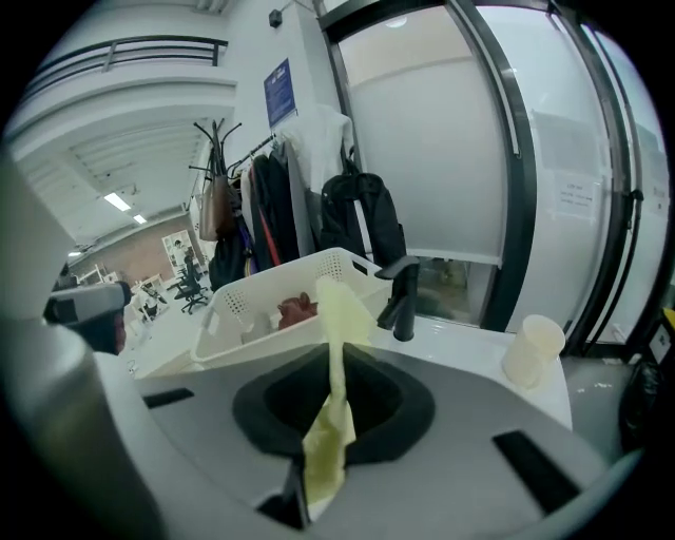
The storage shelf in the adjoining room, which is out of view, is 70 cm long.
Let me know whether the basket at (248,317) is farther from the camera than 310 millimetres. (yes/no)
yes
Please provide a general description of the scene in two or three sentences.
The photo shows a bright indoor workspace seen through a wide-angle lens, with a pale yellow, cloth-like item held at the gripper in the foreground. A white plastic basket containing fabric items and a cream-coloured cup stand on a white surface. Behind them are hanging clothes, a backpack and dark-framed glass panels, with an office chair further back on the left.
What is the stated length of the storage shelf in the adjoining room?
The storage shelf is stated to be 70 cm long.
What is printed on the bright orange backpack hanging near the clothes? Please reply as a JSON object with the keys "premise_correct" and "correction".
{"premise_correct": false, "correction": "The backpack hanging near the clothes is black, not bright orange."}
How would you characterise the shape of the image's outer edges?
Dark, rounded fisheye vignetting.
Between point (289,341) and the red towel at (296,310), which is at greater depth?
the red towel at (296,310)
